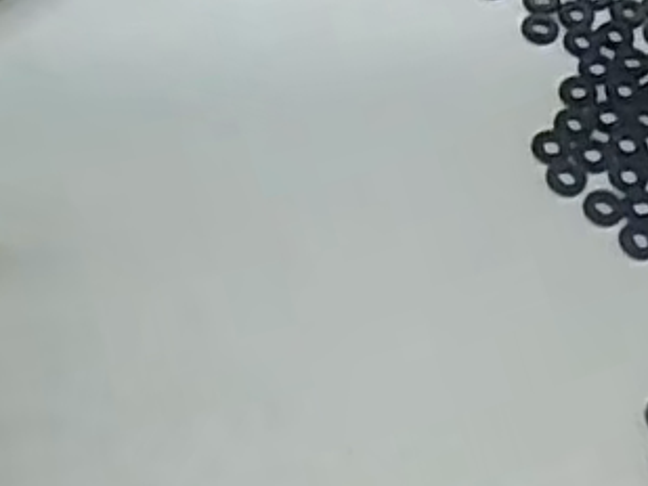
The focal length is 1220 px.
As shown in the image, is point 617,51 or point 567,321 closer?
point 567,321

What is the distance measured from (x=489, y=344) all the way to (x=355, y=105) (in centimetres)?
7.9

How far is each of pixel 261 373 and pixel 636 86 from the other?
0.435ft

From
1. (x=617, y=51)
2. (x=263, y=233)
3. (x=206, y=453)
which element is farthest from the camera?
(x=617, y=51)

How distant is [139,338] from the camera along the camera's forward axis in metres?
0.290

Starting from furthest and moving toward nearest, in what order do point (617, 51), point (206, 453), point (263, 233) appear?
1. point (617, 51)
2. point (263, 233)
3. point (206, 453)

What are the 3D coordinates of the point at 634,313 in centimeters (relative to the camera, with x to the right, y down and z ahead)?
(7.6, 1.7, 29.5)

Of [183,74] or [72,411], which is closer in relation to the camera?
[72,411]

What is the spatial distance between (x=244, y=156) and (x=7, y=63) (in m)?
0.069

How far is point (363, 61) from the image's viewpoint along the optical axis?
336mm

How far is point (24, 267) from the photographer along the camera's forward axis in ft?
0.977

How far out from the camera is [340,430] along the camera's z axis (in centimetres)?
27.7

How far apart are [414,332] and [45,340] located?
0.086 m

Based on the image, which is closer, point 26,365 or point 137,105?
point 26,365

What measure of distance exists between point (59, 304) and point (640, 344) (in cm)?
13.8

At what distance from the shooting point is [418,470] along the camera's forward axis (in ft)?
0.896

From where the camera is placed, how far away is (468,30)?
34.1cm

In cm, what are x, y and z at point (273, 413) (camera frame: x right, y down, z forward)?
(-1.1, 3.9, 28.0)

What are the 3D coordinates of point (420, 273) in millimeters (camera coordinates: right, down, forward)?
(24, 7, 300)

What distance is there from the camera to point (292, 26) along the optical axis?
13.47 inches

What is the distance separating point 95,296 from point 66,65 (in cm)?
7.1

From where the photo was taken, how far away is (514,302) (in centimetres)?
29.5

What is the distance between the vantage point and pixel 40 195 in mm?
309
